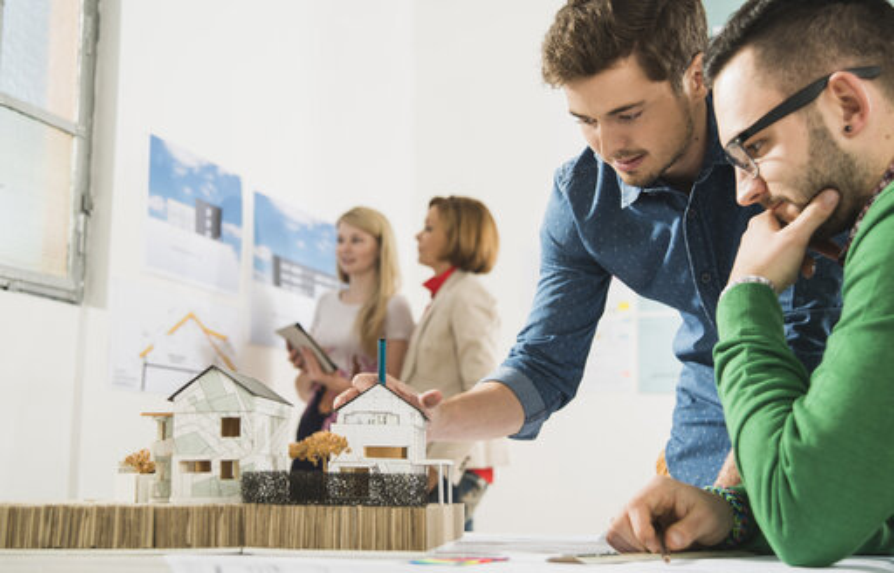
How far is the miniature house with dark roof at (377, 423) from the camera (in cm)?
105.5
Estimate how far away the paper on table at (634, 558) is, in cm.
90.5
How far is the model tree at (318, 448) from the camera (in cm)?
104.2
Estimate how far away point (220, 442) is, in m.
1.10
